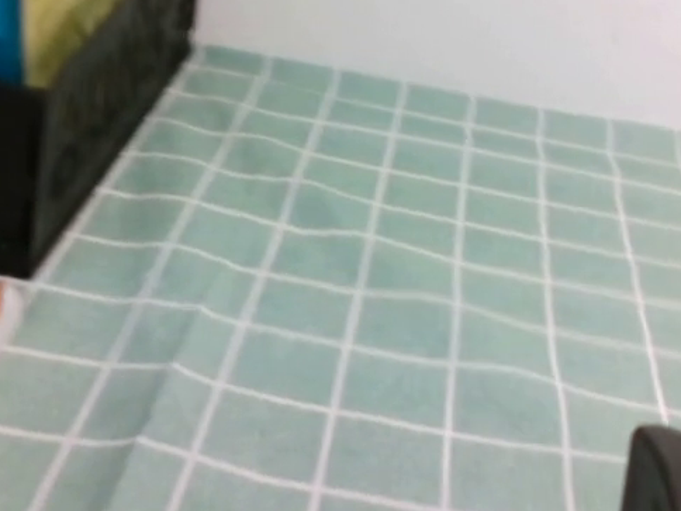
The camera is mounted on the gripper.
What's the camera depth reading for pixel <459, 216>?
I'd estimate 47.9 centimeters.

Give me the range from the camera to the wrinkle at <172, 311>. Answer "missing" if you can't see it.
38.0 centimeters or so.

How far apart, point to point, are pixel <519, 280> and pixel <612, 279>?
It comes to 5.4 centimeters.

